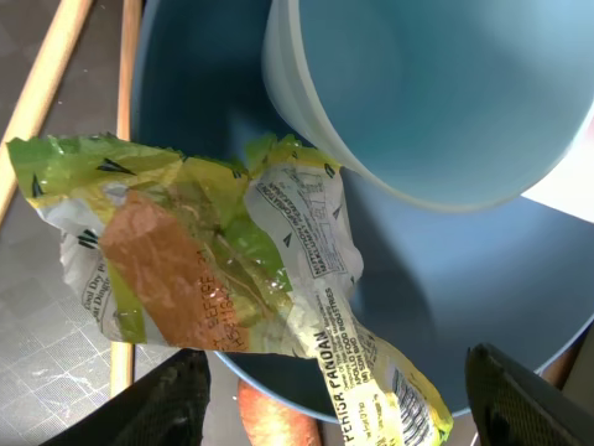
<question>The surface at (x=16, y=165) closer than 10 cm to the lens?</question>
<answer>yes</answer>
<question>Which of the surface at (x=404, y=257) or the surface at (x=41, y=378) is the shorter distance from the camera?</question>
<answer>the surface at (x=41, y=378)</answer>
<question>What is the distance between the camera and the surface at (x=365, y=191)? A rough figure will do.</question>
<answer>17 cm</answer>
